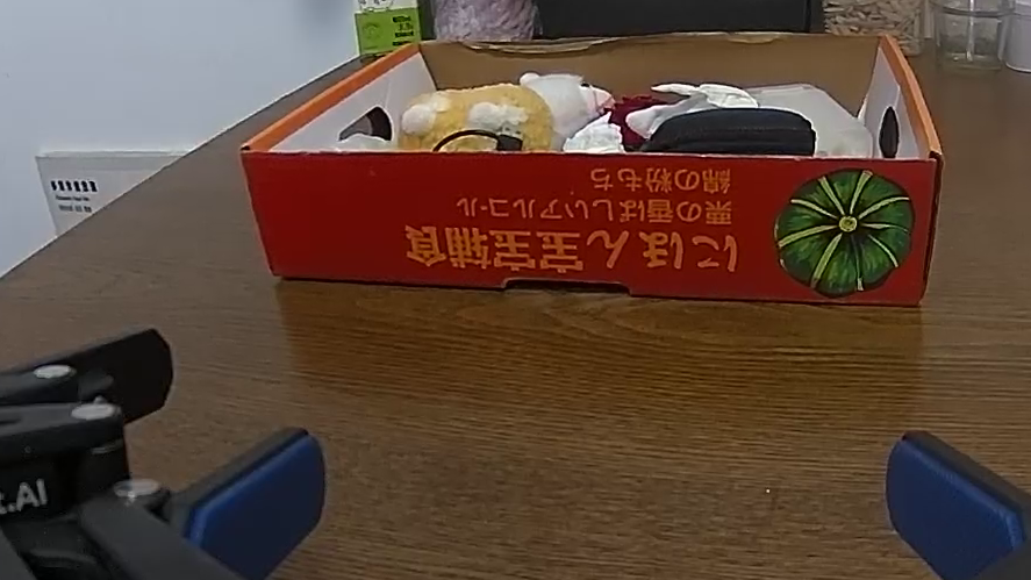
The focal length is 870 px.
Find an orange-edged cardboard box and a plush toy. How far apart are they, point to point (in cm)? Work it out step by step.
Orange-edged cardboard box: pixel (649, 224), depth ≈ 37.4 cm
Plush toy: pixel (462, 120), depth ≈ 50.3 cm
Gap across the image ≈ 12.2 cm
Depth gap = 50.3 - 37.4 = 12.9 cm
Straight-line distance = sqrt(gap across the image^2 + depth gap^2) = sqrt(12.2^2 + 12.9^2) = 17.8 cm
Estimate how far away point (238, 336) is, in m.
0.39
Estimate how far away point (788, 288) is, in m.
0.38
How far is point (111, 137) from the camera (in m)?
1.20
